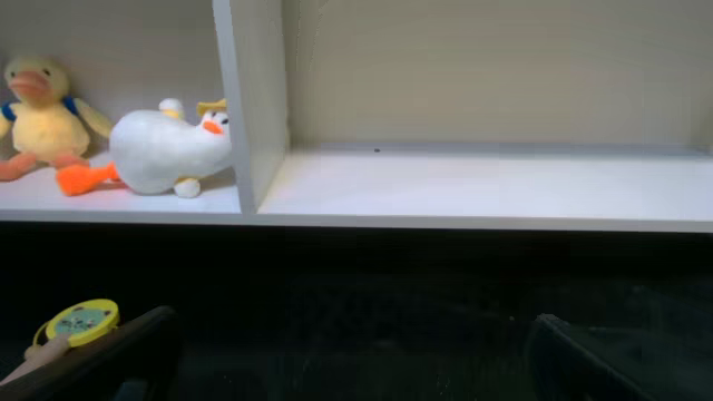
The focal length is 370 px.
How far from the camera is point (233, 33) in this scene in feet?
0.842

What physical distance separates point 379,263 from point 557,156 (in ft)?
0.860

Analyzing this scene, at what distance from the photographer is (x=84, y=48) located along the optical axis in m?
0.397

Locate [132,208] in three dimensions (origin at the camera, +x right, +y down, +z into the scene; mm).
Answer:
(-191, 4, 311)

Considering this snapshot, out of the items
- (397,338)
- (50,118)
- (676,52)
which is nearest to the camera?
(397,338)

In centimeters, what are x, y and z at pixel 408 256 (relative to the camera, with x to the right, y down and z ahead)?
(5.6, 5.5, 37.9)

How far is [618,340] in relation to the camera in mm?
293

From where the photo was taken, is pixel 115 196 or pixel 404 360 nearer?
pixel 404 360

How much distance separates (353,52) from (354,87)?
3.9 centimetres

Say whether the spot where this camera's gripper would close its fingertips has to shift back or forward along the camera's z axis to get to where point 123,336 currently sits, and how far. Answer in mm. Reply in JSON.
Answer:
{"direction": "back", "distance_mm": 22}

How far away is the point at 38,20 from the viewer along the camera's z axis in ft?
1.262

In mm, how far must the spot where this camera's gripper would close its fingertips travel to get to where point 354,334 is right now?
215

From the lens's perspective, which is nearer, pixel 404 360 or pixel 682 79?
pixel 404 360

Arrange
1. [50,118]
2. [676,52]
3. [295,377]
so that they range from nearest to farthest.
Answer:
[295,377] → [50,118] → [676,52]

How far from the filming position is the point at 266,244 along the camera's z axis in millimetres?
389

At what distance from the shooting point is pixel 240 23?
270 millimetres

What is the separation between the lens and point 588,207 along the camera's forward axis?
1.084 ft

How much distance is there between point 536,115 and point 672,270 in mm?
221

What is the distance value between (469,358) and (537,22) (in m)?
0.369

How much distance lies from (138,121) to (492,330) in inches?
13.53

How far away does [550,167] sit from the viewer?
16.25 inches

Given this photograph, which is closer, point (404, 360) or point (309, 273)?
point (404, 360)

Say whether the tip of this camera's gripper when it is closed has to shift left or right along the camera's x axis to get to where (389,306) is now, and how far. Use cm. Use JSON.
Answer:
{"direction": "right", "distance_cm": 3.1}

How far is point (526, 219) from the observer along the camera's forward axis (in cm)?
31.4

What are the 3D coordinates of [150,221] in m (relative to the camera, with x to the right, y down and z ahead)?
(-0.174, 0.015, 0.311)

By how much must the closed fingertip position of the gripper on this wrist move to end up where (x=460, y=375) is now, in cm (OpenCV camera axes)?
(7.8, 9.6, 16.8)

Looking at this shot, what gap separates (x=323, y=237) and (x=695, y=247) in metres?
0.375
